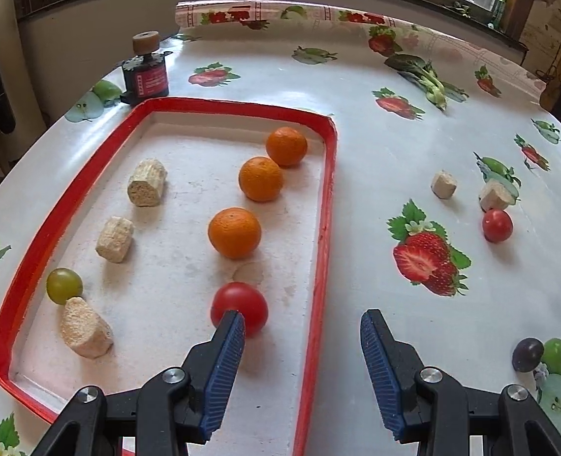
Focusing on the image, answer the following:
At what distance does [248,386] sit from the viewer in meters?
0.155

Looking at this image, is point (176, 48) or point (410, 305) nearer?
point (410, 305)

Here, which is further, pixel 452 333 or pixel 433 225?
pixel 433 225

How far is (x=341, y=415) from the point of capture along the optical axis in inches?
5.82

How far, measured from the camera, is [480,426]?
0.184 feet

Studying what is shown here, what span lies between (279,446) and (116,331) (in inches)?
4.78

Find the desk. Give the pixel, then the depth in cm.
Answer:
(366, 152), 30.0 cm

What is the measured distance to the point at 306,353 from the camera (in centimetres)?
15.5

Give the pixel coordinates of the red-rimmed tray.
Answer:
[327, 231]

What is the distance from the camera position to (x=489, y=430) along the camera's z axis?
0.055m

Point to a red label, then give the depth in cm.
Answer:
(146, 80), 31.6 cm

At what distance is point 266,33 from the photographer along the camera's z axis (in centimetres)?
49.9

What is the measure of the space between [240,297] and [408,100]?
1.304 feet

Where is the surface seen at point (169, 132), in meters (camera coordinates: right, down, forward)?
(-0.119, -0.101, 0.296)

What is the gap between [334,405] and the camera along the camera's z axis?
5.98 inches

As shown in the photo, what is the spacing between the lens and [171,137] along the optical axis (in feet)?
0.953

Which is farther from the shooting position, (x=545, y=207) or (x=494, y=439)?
(x=545, y=207)

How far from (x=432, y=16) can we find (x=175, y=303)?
4.678 ft

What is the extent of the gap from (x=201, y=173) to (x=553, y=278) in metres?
0.369

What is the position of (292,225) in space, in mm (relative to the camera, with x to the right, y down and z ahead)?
(9, -2, 230)
